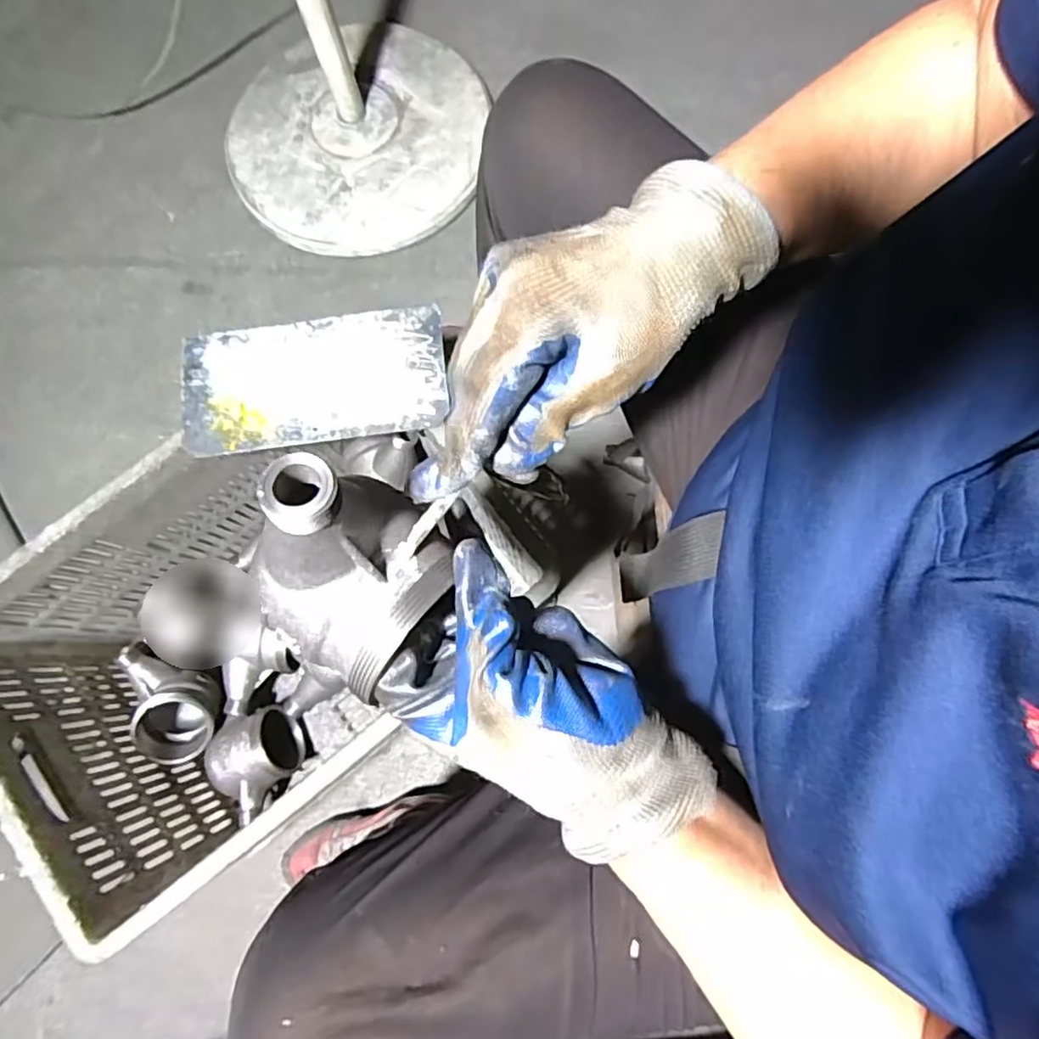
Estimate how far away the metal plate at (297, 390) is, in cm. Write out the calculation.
Edges: (181, 400), (446, 366)
Real size ≈ 23.7 cm
Size in pixels = √((446 - 181)² + (400 - 366)²) = 267 px
Focal length ≈ 630 px
Distance from the camera = focal length · real size / size in pixels = 630 · 23.7 / 267 = 55.9 cm
